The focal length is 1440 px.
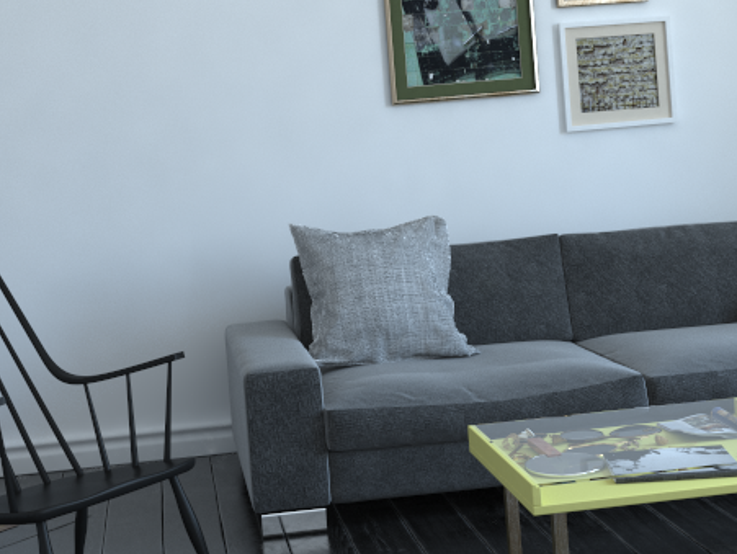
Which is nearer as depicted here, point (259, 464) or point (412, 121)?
point (259, 464)

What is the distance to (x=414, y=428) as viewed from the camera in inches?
165

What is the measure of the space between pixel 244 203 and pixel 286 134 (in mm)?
294

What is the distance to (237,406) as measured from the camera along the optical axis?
4577 mm

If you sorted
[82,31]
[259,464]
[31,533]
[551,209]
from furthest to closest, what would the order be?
[551,209] → [82,31] → [31,533] → [259,464]

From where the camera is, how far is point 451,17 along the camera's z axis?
17.3ft

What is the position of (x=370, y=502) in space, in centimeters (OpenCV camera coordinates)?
(0, 69, 451)

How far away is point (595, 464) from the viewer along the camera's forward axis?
11055 mm

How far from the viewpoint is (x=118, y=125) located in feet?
16.8

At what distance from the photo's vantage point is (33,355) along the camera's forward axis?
5172 millimetres

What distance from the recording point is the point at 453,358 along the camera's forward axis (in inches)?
184

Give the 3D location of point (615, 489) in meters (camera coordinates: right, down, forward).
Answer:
(0.52, 0.45, 3.12)

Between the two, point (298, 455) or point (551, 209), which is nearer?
point (298, 455)

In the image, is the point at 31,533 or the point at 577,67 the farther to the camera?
the point at 577,67

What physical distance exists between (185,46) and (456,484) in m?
1.92

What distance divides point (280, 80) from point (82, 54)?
0.72 meters

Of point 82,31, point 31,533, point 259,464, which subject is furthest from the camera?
point 82,31

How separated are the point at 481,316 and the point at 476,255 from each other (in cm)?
21

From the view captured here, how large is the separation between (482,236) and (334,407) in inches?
55.9

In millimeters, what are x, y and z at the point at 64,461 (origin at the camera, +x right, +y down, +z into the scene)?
(-1087, 654, 5203)

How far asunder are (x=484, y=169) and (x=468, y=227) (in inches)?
8.9

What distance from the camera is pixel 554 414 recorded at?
4241 millimetres

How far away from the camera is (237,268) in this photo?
5.25 m
